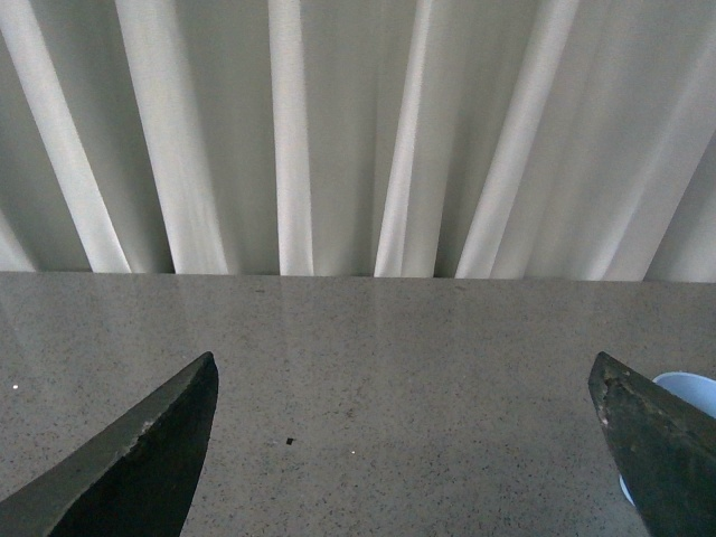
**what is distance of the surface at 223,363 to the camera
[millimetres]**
485 mm from the camera.

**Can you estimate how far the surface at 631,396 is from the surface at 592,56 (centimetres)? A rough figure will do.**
Close to 51 cm.

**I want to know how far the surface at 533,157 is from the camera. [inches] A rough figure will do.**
I'd say 21 in.

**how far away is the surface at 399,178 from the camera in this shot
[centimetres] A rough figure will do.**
The depth is 54 cm.

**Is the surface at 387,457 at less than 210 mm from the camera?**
No

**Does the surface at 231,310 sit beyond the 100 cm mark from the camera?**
No

